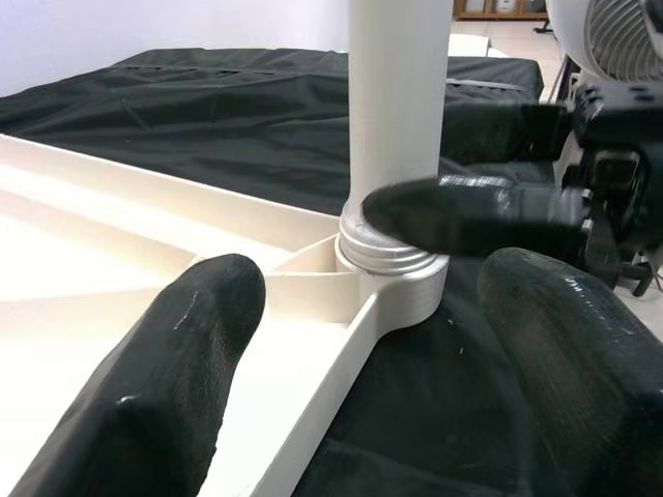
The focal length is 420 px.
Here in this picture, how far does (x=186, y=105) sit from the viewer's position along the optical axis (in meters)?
0.441

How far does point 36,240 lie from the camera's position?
0.911 feet

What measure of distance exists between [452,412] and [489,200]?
3.15 inches

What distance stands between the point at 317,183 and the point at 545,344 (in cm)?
25.5

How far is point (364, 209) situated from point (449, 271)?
0.239 ft

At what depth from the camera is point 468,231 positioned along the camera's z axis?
14.3cm

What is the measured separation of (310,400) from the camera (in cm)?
14.8

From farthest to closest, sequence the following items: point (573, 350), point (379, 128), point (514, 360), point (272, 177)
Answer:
point (272, 177) → point (379, 128) → point (514, 360) → point (573, 350)

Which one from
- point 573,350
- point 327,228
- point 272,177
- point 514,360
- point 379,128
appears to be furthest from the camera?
point 272,177

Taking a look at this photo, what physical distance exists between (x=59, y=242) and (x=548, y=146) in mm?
293

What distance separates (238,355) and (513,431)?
11.0 cm

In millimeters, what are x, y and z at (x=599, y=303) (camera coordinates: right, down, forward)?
(42, 9, 66)

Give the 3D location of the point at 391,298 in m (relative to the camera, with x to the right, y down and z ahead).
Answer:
(0.023, 0.022, 0.182)

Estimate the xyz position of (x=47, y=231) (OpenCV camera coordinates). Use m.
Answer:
(-0.199, -0.012, 0.283)

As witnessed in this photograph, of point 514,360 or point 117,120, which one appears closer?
point 514,360

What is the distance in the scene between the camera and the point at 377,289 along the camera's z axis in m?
0.180

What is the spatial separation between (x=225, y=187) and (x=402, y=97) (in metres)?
0.193

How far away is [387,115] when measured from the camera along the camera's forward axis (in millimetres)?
160

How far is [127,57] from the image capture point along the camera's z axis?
68.1 cm

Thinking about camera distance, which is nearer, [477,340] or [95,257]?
[477,340]

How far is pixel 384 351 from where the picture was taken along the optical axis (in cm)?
18.4

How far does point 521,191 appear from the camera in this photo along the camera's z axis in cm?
13.8

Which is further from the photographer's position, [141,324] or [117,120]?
[117,120]
